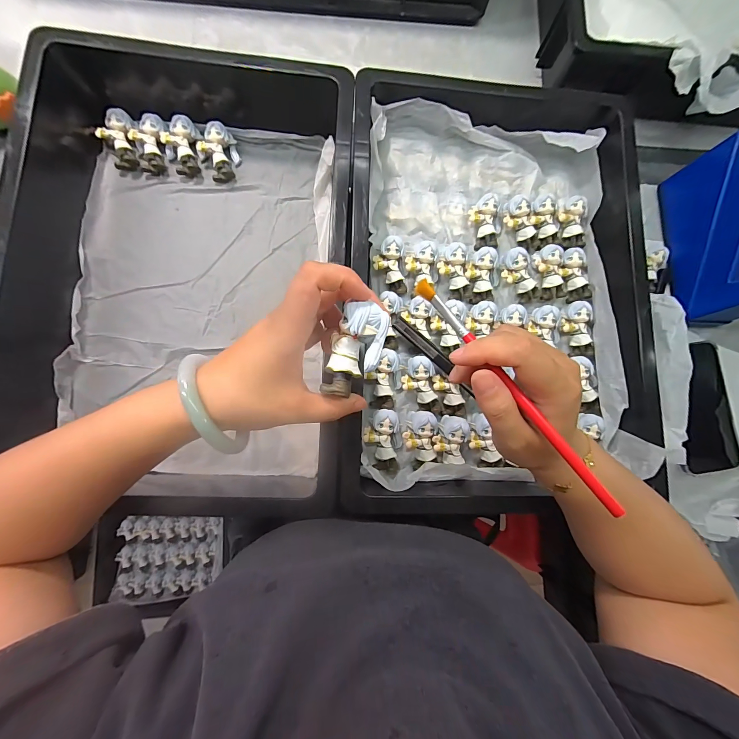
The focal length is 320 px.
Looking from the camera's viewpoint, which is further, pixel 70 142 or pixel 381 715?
pixel 70 142

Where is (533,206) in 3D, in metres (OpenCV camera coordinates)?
(0.195, -0.194, 0.385)

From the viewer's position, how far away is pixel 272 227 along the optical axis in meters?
0.394

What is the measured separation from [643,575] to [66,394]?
0.554 metres

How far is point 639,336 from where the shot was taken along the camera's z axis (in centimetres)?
32.8

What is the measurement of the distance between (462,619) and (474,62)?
0.642 m

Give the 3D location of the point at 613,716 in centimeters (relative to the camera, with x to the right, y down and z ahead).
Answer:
(13.5, 19.2, 17.9)

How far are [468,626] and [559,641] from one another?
6.6cm

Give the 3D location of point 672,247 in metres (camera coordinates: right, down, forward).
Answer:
(0.405, -0.163, 0.433)

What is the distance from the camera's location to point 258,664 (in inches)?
6.09

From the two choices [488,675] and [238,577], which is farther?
[238,577]

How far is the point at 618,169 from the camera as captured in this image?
0.359 meters

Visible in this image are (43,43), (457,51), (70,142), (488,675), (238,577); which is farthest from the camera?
(457,51)

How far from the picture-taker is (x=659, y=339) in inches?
14.35

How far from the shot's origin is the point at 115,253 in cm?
37.3

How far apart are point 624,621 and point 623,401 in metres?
0.195

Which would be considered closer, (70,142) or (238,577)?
(238,577)

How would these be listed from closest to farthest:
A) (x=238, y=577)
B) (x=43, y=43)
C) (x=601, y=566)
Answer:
(x=238, y=577) < (x=601, y=566) < (x=43, y=43)

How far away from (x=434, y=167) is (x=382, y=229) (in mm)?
98

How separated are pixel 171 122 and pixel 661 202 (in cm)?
63.2

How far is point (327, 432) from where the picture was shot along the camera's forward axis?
28.9 centimetres

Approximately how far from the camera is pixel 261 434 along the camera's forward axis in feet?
1.194

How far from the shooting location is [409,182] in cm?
38.7
